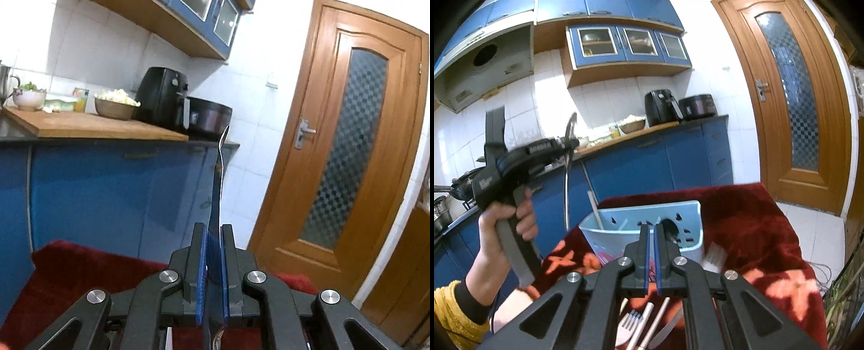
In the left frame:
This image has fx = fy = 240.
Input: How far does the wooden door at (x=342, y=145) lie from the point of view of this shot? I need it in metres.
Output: About 1.248 m.
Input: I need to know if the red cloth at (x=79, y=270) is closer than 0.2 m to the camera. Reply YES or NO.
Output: NO.
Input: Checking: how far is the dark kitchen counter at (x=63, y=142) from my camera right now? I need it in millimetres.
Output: About 446 mm.
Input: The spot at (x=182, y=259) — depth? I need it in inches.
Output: About 3.7 in.
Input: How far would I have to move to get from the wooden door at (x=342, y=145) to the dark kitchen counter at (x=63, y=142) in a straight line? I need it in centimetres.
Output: About 136.6 cm.
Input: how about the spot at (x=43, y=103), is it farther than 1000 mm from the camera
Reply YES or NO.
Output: NO.
